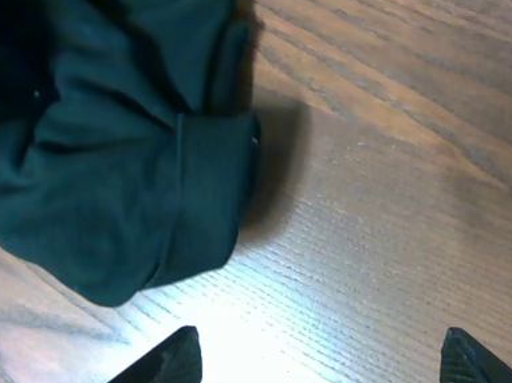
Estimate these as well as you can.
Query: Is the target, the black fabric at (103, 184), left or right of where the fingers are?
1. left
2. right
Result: 1
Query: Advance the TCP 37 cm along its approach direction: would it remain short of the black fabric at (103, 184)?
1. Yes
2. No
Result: 2
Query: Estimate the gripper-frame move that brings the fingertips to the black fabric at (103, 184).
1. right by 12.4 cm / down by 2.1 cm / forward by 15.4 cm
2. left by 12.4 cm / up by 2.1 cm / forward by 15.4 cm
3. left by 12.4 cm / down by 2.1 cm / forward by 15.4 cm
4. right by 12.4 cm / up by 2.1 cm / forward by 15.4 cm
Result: 3
